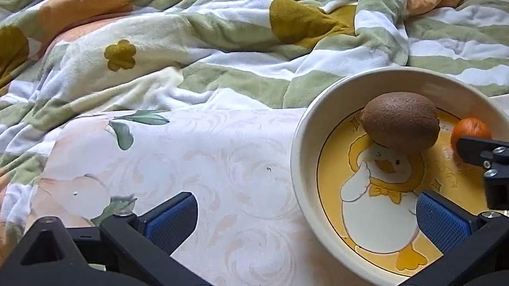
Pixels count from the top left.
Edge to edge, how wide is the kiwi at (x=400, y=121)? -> 0.061 meters
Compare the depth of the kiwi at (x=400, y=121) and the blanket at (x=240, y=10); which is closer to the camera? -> The kiwi
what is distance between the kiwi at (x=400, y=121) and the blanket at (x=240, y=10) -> 0.482 meters
